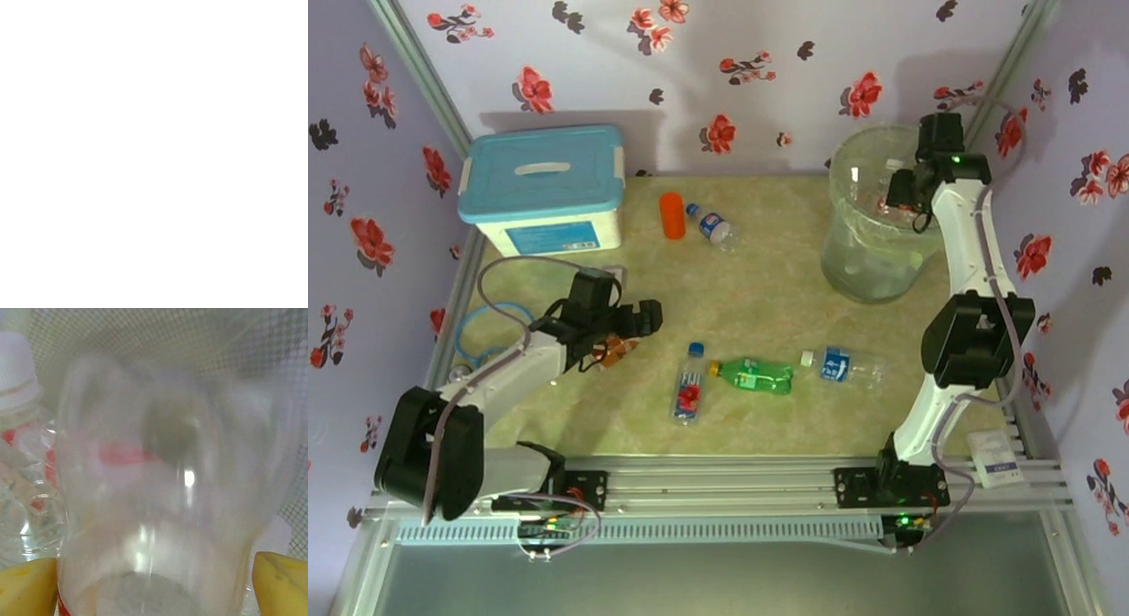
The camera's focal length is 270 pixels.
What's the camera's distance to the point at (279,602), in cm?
7.5 centimeters
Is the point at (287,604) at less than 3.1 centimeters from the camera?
no
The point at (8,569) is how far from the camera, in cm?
7.9 centimeters
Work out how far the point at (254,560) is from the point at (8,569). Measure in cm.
7.9 centimeters
